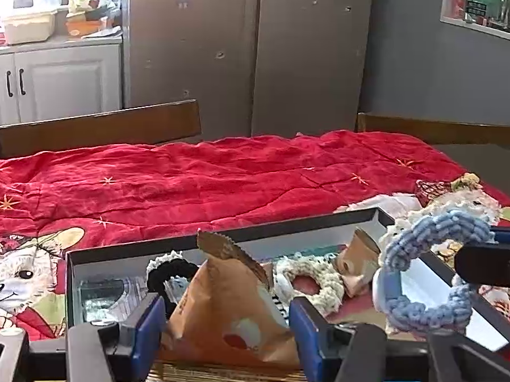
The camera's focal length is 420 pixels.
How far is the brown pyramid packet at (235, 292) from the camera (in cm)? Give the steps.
True span ≈ 4.0 cm
Edge pixels: (229, 366), (239, 248)
Span in pixels = √((239 − 229)² + (366 − 248)²) = 118 px
Distance from the camera = focal length × true span ÷ span in pixels = 420 × 4.0 ÷ 118 = 14.2 cm
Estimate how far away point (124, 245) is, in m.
0.354
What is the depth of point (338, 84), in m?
1.579
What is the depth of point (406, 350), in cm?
9.1
